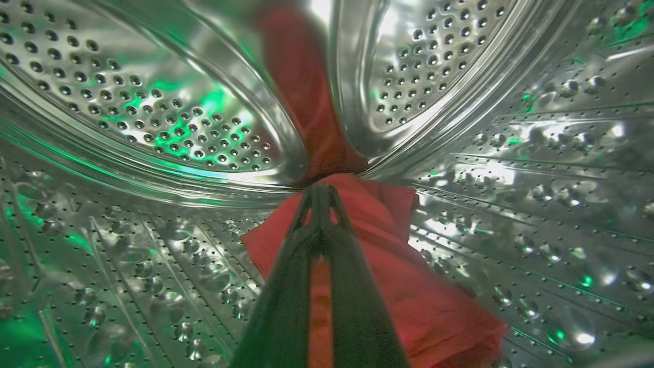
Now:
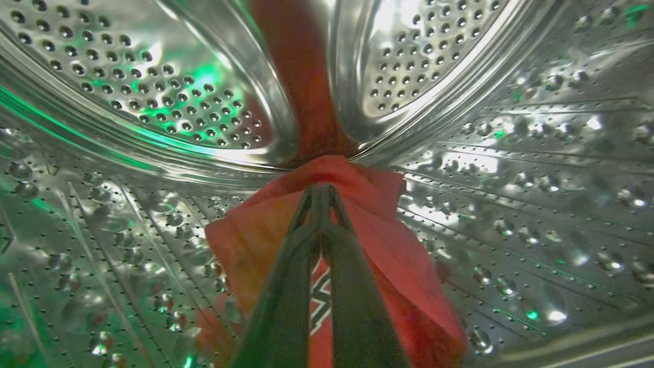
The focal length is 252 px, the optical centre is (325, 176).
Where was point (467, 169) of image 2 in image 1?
[481, 182]
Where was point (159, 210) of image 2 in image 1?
[176, 237]
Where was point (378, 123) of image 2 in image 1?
[387, 137]
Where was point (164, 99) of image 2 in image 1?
[176, 130]
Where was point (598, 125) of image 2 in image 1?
[619, 133]
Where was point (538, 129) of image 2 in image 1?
[555, 138]
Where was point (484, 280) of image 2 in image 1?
[504, 301]
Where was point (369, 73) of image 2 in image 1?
[373, 89]
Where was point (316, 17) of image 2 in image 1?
[317, 41]
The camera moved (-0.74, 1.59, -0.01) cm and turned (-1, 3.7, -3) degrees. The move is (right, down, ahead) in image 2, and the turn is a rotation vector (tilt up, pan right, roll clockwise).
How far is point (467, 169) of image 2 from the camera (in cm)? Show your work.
Match in image 1: (481, 182)
Lens distortion: small
Without the rotation = (481, 182) rotated by (1, -3.7, 3) degrees = (459, 185)
Disparity in y = 185 - 169 = 16 px
Pixels from centre = 185 - 176 = 9 px
Depth = (focal length * move down - pixels from centre * move ahead) / disparity = (252 * 1.59 - 9 * (-0.01)) / 16 = (400.68 - (-0.09)) / 16 = 400.77 / 16 = 25.0 cm
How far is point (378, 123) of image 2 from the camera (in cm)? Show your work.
Match in image 1: (387, 137)
Lens distortion: small
Without the rotation = (387, 137) rotated by (1, -3.7, 3) degrees = (372, 136)
Disparity in y = 136 - 123 = 13 px
Pixels from centre = 136 - 176 = -40 px
Depth = (focal length * move down - pixels from centre * move ahead) / disparity = (252 * 1.59 - (-40) * (-0.01)) / 13 = (400.68 - 0.4) / 13 = 400.28 / 13 = 30.8 cm
